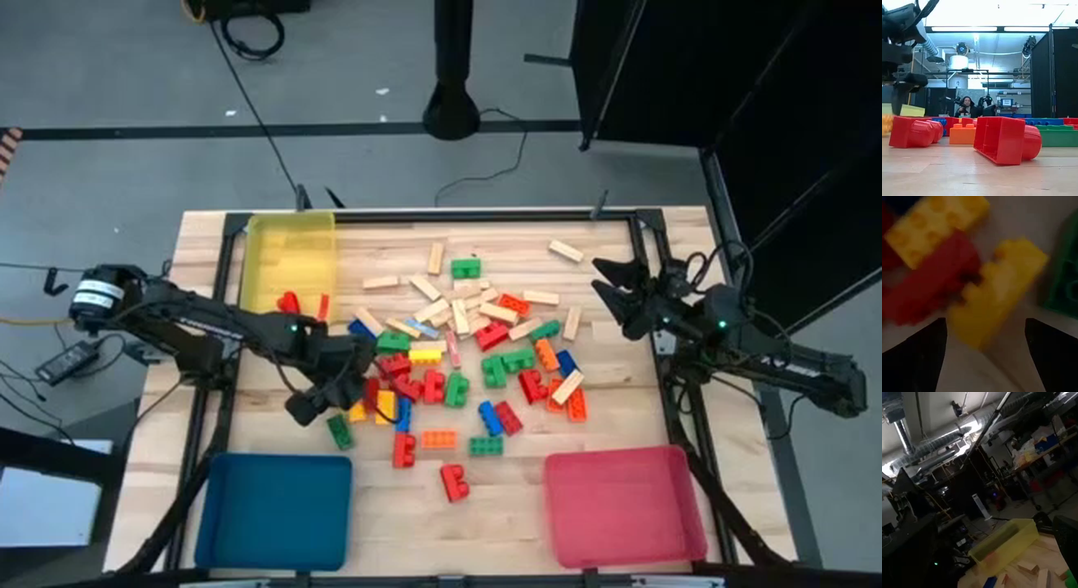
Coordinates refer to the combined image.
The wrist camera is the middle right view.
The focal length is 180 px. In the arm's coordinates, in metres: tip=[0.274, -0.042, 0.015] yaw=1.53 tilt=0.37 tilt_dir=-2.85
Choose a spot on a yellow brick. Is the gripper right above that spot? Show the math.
Yellow brick: at (995, 289)
Going straight down, the gripper lands at: (990, 326)
Gap right in the picture ≈ 0.003 m
Gap up in the picture ≈ 0.022 m
Picture right, in the arm's axes = (cos(yaw), sin(yaw)) = (cos(1.53), sin(1.53)) = (0.041, 0.999)
Picture up, in the arm's axes = (-sin(yaw), cos(yaw)) = (-0.999, 0.041)
Move = gap right × picture right + gap up × picture up = 0.003 × (0.041, 0.999) + 0.022 × (-0.999, 0.041) = (-0.022, 0.004) m
New position = tip + move = (0.274, -0.042) + (-0.022, 0.004) = (0.252, -0.038) m
Distance to move = √((-0.022)² + 0.004²) = 0.022 m
Lined up (within 0.02 m)? 0.022 ≥ 0.02, so no
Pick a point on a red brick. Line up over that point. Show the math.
Red brick: at (929, 289)
Going straight down, the gripper lands at: (990, 326)
Gap right in the picture ≈ -0.035 m
Gap up in the picture ≈ 0.023 m
Picture right, in the arm's axes = (cos(yaw), sin(yaw)) = (cos(1.53), sin(1.53)) = (0.041, 0.999)
Picture up, in the arm's axes = (-sin(yaw), cos(yaw)) = (-0.999, 0.041)
Move = gap right × picture right + gap up × picture up = -0.035 × (0.041, 0.999) + 0.023 × (-0.999, 0.041) = (-0.024, -0.034) m
New position = tip + move = (0.274, -0.042) + (-0.024, -0.034) = (0.250, -0.076) m
Distance to move = √((-0.024)² + (-0.034)²) = 0.042 m
Lined up before moving (within 0.02 m)? 0.042 ≥ 0.02, so no
